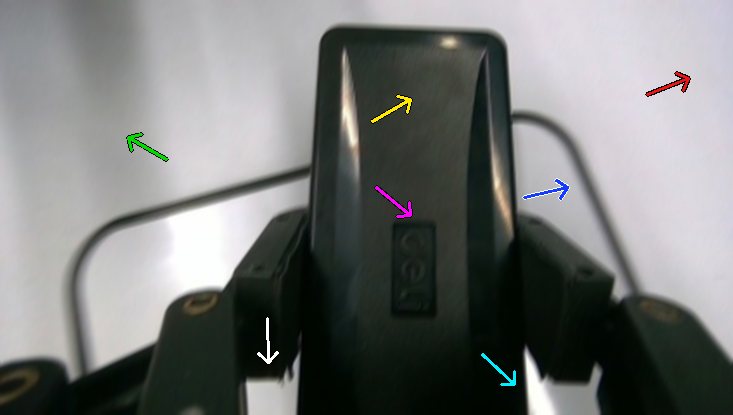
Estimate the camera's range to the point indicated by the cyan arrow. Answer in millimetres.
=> 72
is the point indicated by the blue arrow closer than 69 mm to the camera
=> nope
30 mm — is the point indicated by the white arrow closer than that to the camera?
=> nope
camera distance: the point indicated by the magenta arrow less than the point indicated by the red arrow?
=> yep
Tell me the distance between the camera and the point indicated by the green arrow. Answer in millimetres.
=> 123
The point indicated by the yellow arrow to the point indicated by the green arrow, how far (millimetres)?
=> 96
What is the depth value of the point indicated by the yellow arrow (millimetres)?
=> 85
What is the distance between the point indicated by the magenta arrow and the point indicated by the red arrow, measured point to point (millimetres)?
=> 137
